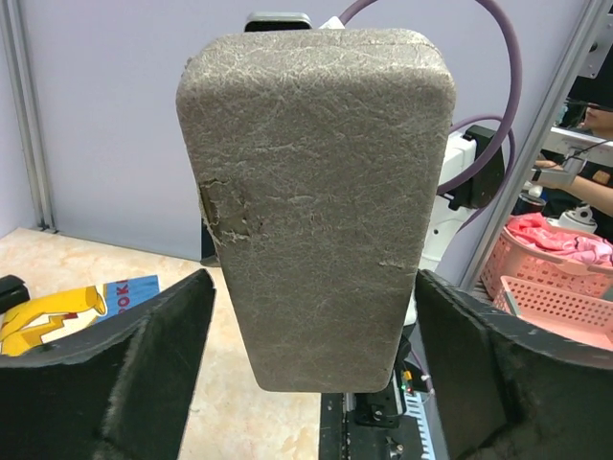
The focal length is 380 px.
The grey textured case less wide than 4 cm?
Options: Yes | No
No
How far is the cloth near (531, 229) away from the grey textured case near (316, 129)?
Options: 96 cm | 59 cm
96 cm
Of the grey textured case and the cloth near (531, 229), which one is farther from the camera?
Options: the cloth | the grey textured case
the cloth
